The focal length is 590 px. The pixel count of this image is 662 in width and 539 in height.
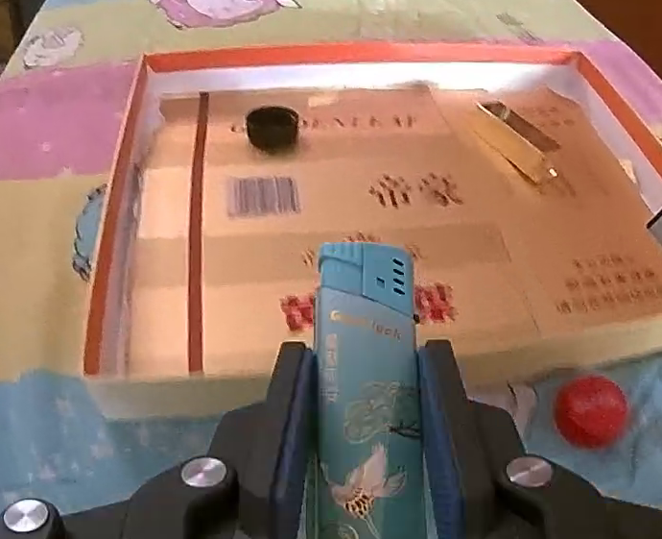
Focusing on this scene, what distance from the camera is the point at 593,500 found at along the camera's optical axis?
0.073m

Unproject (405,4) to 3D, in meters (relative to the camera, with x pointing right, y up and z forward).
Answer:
(0.063, 0.230, 0.473)

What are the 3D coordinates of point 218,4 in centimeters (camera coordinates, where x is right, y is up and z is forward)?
(-10.0, 22.4, 46.3)

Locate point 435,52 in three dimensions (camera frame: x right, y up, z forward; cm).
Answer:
(6.7, 14.1, 36.1)

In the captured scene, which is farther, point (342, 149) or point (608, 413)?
point (342, 149)

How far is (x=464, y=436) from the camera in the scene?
3.57 inches

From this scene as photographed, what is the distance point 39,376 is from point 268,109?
194mm

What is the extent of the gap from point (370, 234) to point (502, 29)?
290 millimetres

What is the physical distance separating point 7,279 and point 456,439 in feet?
0.791

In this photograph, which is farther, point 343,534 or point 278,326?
point 278,326

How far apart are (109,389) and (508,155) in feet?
0.789

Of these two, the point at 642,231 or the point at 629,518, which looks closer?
the point at 629,518

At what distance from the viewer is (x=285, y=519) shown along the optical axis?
0.081m

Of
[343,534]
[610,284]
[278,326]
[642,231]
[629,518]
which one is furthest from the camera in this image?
[642,231]

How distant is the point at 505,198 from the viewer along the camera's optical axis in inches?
11.93

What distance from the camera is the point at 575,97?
373 millimetres

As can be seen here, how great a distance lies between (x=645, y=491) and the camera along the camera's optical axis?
0.654 feet

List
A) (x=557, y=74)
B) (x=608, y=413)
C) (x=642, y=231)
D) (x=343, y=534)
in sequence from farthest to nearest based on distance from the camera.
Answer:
1. (x=557, y=74)
2. (x=642, y=231)
3. (x=608, y=413)
4. (x=343, y=534)

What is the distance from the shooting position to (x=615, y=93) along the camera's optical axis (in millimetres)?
336

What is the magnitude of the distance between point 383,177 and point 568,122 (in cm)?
14.5

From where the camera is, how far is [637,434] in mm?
217

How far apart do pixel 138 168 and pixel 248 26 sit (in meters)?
0.199

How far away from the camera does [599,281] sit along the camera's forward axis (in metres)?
0.271
